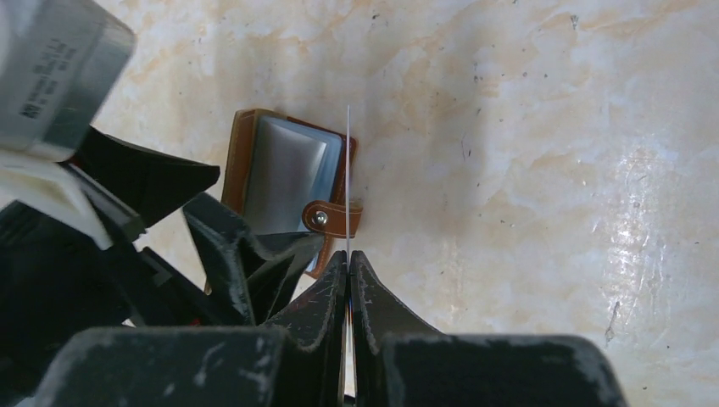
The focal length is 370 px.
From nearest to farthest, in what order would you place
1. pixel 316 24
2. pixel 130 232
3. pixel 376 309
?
pixel 376 309, pixel 130 232, pixel 316 24

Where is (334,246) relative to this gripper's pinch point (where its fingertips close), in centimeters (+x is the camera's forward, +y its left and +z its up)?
(10.9, 1.4, -0.8)

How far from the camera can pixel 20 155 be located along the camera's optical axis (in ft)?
0.33

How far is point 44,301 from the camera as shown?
12.0cm

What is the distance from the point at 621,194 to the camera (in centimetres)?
18.3

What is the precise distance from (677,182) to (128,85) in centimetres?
39.9

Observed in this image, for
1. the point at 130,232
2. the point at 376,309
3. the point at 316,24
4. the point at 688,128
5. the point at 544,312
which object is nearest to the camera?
the point at 376,309

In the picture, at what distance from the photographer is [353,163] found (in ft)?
0.80

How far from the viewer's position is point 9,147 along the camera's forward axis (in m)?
0.10

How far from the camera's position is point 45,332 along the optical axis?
121mm

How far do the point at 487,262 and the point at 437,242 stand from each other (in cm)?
3.1

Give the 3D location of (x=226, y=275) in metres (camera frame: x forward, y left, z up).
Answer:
(0.124, 0.045, -0.024)

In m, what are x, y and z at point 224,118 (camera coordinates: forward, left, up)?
(0.282, 0.105, 0.068)

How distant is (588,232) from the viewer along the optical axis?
0.630ft

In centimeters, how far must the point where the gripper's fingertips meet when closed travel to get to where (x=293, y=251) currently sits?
4.6

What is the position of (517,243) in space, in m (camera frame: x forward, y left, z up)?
(0.208, -0.090, -0.021)

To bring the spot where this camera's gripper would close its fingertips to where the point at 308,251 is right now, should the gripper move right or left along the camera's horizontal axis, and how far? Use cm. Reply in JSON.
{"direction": "left", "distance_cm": 2.5}

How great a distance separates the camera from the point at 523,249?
0.21 metres

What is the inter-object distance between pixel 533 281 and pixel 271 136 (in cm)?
18.8

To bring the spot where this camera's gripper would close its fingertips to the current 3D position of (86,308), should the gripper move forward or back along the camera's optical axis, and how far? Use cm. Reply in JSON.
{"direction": "back", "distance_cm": 1.9}

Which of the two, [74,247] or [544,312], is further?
[544,312]

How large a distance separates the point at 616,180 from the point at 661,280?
0.06 meters

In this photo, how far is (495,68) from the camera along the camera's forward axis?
0.20 meters

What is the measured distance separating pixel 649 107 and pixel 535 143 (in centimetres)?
5.1

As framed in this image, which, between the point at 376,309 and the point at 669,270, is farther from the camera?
the point at 669,270

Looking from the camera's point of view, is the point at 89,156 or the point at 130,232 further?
the point at 89,156

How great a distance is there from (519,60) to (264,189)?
0.18 meters
